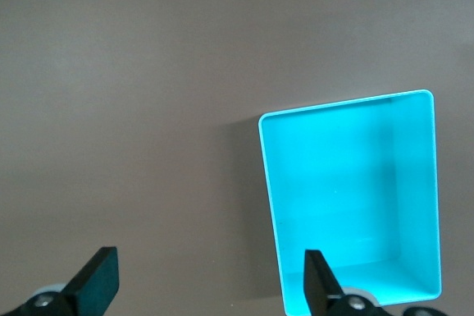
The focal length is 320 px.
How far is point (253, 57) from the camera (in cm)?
51.7
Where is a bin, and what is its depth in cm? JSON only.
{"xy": [357, 196], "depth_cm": 55.6}
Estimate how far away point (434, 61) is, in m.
0.517
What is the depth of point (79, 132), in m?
0.539
